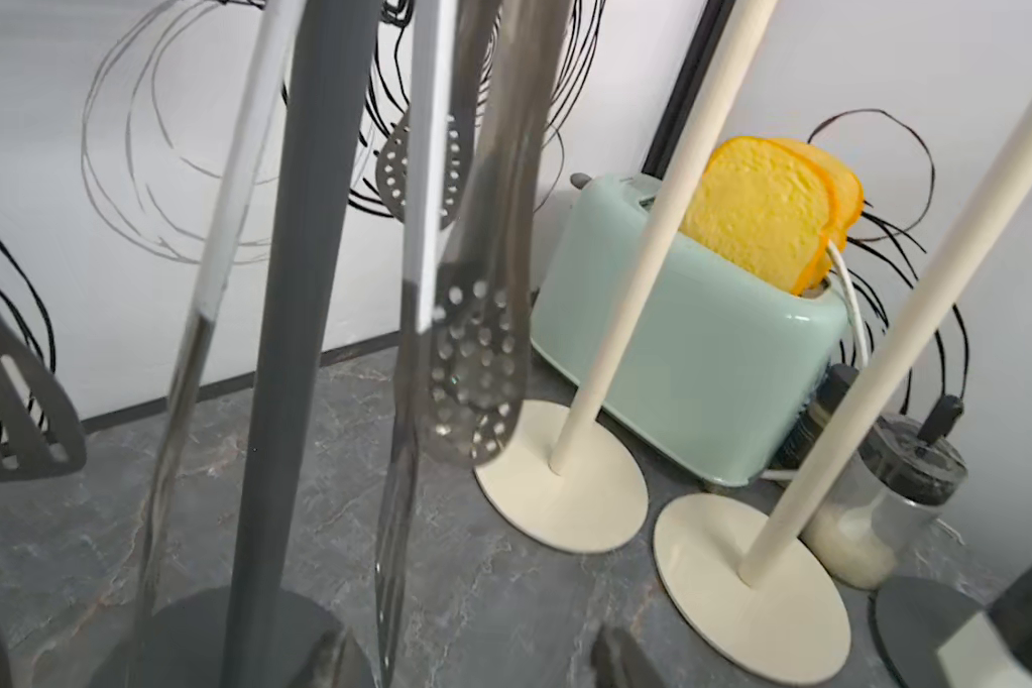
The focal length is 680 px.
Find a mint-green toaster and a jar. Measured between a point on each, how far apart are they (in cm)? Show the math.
Mint-green toaster: at (728, 355), depth ≈ 49.4 cm
Jar: at (890, 494), depth ≈ 46.8 cm
Gap across the image ≈ 13.4 cm
Depth gap = 49.4 - 46.8 = 2.6 cm
Total distance = √(gap across the image² + depth gap²) = √(13.4² + 2.6²) = 13.6 cm
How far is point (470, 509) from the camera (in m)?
0.472
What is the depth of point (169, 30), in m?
0.397
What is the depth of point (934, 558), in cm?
55.1
